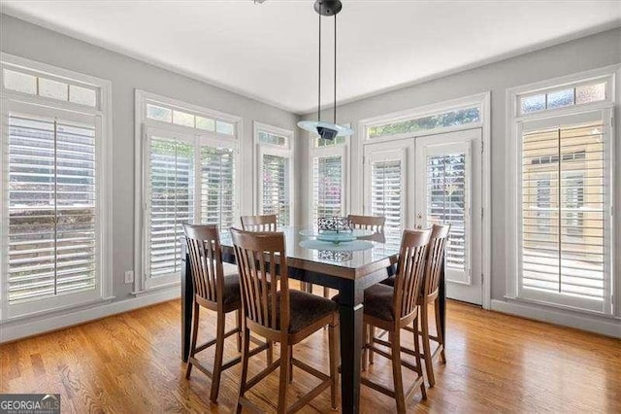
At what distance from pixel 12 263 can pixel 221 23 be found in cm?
265

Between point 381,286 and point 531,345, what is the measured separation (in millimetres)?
1555

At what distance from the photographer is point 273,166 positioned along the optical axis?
4922 mm

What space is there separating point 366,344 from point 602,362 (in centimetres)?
179

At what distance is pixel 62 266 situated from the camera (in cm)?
285

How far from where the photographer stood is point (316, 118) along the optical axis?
5.13 m

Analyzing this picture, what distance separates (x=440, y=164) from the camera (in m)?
3.76

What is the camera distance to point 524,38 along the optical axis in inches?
115

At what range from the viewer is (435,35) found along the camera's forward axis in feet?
9.43

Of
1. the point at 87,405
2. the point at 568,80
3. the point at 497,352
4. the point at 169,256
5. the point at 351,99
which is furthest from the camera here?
the point at 351,99

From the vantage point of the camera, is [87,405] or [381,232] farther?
[381,232]

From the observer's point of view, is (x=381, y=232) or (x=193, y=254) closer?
(x=193, y=254)

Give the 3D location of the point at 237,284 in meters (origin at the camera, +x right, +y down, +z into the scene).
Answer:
(-0.50, 0.53, 2.16)

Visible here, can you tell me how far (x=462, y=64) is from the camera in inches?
136

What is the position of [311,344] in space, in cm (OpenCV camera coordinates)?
(1, 114, 263)

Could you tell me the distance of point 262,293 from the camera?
1.62m

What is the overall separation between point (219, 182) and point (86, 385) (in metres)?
2.55

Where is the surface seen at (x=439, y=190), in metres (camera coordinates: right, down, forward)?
(1.53, -0.19, 3.76)

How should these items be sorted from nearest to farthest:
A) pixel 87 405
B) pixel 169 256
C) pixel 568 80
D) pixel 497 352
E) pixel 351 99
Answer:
pixel 87 405
pixel 497 352
pixel 568 80
pixel 169 256
pixel 351 99

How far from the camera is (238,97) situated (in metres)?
4.36

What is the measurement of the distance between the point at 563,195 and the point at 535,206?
0.25 metres

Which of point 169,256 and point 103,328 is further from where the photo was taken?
point 169,256

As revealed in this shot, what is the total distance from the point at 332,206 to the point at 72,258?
3272mm
